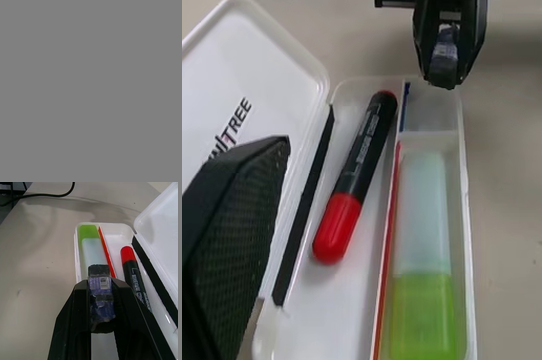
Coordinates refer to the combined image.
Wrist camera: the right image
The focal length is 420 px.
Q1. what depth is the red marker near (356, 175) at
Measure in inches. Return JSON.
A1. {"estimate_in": 9}

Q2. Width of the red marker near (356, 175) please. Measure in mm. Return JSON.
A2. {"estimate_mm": 17}

